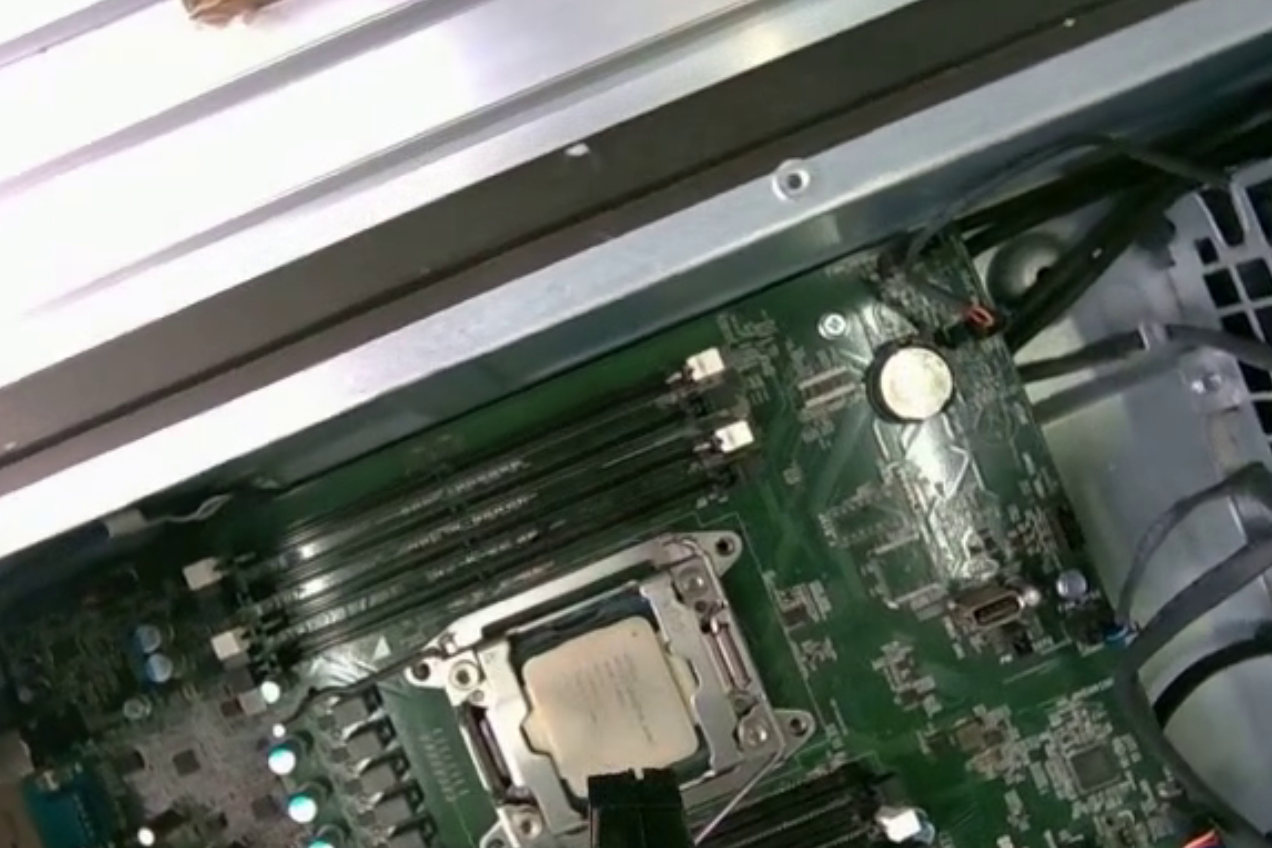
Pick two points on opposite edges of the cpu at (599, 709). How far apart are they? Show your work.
Real span: about 4.5 cm
Edge pixels: (528, 736), (679, 680)
Span in pixels = sqrt((679 - 528)^2 + (736 - 680)^2) = 161 px
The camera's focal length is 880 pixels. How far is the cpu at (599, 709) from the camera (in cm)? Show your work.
Distance = focal length * real span / span in pixels = 880 * 4.5 / 161 = 24.6 cm
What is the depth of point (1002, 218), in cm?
26.2
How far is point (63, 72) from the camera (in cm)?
27.2
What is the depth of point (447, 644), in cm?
25.1
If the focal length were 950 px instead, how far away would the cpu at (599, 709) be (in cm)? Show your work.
Distance = focal length * real span / span in pixels = 950 * 4.5 / 161 = 26.6 cm
